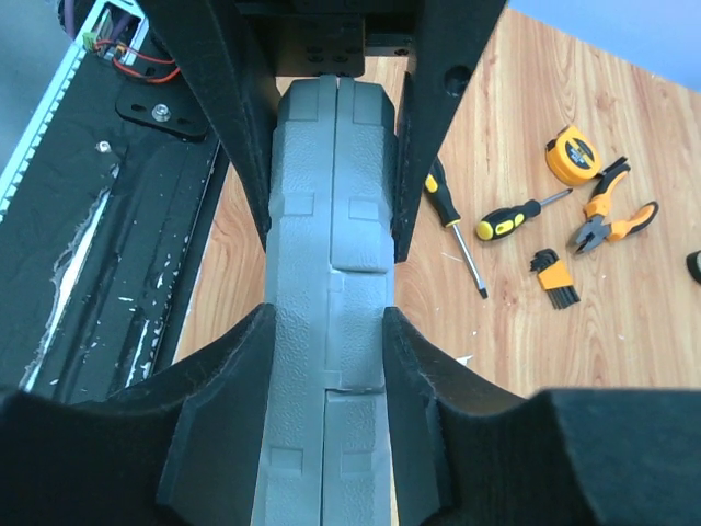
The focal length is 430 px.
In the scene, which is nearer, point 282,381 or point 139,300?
point 282,381

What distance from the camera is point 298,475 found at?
92mm

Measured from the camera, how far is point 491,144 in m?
0.46

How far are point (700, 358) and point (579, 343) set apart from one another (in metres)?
0.16

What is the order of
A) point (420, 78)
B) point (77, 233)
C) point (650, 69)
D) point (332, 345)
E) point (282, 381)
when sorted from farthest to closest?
point (650, 69) → point (77, 233) → point (332, 345) → point (420, 78) → point (282, 381)

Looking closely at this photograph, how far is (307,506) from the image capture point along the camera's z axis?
13.7 centimetres

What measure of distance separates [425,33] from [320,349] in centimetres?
10.0

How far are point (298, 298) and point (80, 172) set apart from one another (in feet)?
0.82

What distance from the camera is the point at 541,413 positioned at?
1.27 inches

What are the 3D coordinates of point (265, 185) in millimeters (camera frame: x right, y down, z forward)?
(-30, -28, 158)

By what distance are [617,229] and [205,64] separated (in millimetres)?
469

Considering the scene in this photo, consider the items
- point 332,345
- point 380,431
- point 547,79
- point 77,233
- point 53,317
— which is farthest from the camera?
point 547,79

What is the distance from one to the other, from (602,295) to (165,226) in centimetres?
42.4

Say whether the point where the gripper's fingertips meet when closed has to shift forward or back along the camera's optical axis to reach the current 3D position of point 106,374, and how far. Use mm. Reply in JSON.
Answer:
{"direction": "forward", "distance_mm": 124}

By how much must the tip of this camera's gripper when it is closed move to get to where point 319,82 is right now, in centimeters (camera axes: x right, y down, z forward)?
(-0.4, -8.6, 1.1)

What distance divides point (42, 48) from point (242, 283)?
9.60 inches

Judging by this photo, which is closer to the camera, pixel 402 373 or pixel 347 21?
pixel 402 373

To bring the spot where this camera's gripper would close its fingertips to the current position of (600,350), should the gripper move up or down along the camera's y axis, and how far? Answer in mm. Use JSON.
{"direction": "down", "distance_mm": 68}

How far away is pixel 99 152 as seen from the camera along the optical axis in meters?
0.32

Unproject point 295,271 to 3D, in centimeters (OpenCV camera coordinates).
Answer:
(-1.8, 0.4, 14.9)

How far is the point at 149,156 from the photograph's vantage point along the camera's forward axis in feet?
1.08

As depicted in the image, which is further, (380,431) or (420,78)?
(420,78)

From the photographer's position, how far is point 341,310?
5.79 inches

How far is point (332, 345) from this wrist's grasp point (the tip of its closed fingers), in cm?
1.0

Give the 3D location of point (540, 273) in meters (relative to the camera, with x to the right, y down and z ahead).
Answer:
(0.189, 0.013, 0.416)

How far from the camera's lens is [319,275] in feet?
0.49

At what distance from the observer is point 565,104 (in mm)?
530
